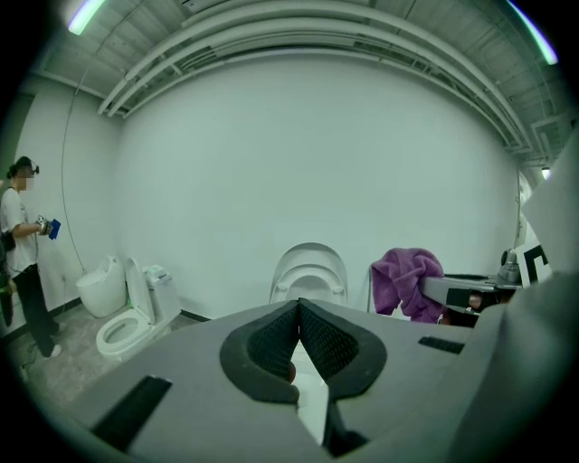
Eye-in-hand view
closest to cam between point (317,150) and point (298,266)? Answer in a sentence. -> The nearer one is point (298,266).
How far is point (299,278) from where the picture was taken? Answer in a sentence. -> Its depth is about 598 mm.
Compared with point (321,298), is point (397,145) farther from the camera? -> yes
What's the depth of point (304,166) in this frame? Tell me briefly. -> 878 mm from the camera.
